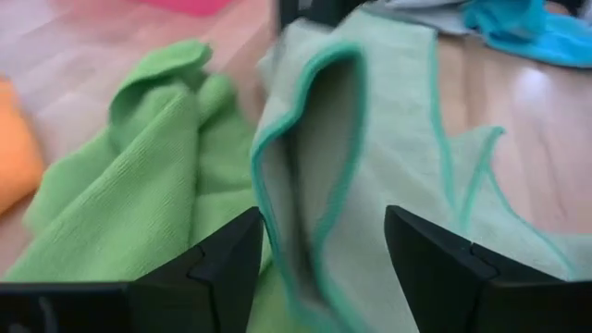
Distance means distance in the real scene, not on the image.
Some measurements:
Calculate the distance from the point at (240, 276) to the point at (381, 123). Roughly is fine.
20 cm
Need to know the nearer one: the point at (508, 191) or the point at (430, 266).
The point at (430, 266)
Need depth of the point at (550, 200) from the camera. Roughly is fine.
23 cm
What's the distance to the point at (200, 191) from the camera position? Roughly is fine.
19 cm
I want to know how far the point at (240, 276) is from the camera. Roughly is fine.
8 cm
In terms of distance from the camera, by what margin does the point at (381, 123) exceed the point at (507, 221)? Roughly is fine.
5 cm
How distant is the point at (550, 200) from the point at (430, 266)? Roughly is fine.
22 cm
